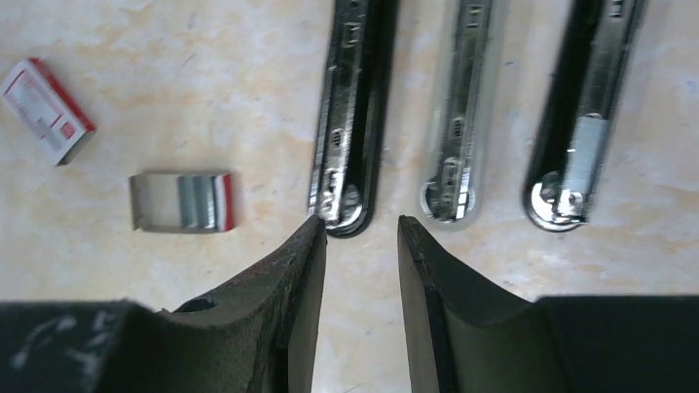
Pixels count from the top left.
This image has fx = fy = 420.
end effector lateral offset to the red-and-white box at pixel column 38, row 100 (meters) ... 0.233 left
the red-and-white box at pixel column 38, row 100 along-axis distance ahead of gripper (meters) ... 0.143
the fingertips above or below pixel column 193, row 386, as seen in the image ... above
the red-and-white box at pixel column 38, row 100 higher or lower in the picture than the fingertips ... higher
